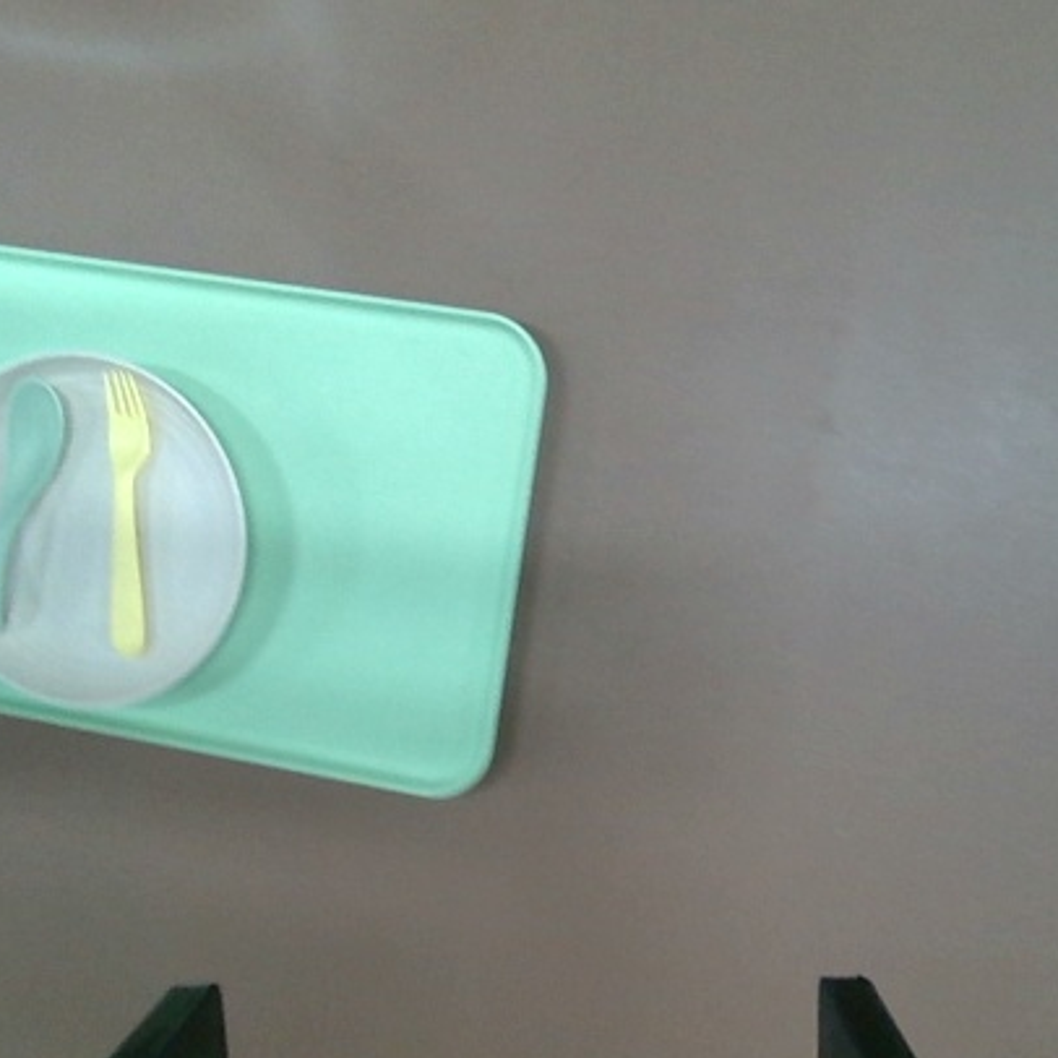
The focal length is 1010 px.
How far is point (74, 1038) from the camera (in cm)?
63.1
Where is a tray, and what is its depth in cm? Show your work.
Location: (405, 522)
Endpoints: (165, 744), (230, 280)
Apparent size = sqrt((230 - 165)^2 + (744 - 280)^2) = 469 px
Physical size: about 26.9 cm
Distance = focal length * physical size / apparent size = 1010 * 26.9 / 469 = 57.9 cm
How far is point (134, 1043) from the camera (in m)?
0.130
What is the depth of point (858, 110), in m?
0.503
